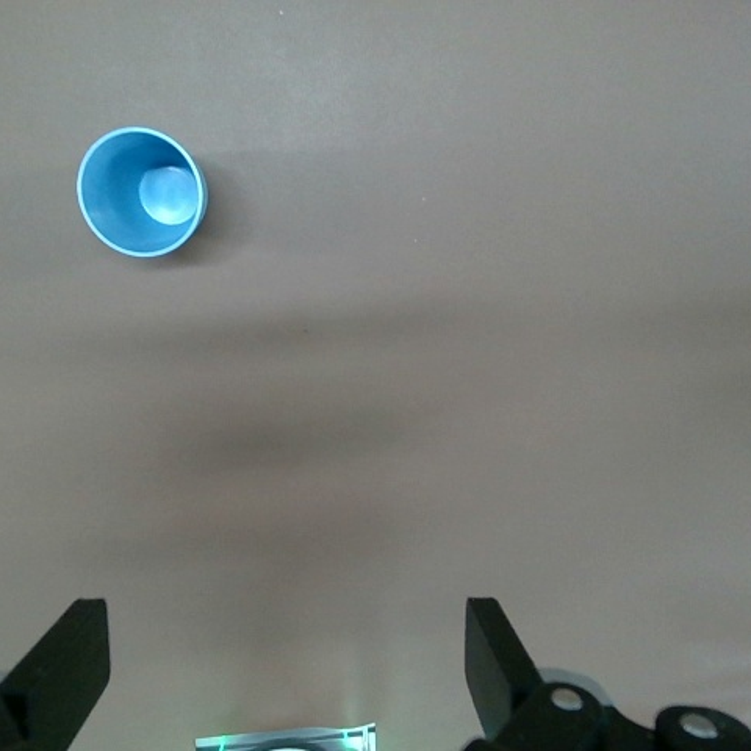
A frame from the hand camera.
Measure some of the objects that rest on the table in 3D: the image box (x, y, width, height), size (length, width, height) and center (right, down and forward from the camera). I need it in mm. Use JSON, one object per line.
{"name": "blue plastic cup", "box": [77, 127, 131, 130], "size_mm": [85, 73, 71], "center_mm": [-166, -133, 429]}

